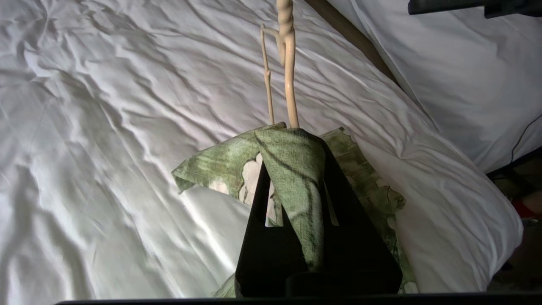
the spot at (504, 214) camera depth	0.511 m.
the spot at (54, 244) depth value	0.296 m.
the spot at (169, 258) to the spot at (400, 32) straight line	1.081 m.
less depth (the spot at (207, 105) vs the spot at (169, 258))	The spot at (169, 258).
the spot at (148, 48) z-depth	0.470 m.
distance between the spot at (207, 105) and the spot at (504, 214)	0.581 m.
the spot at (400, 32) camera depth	1.007 m.
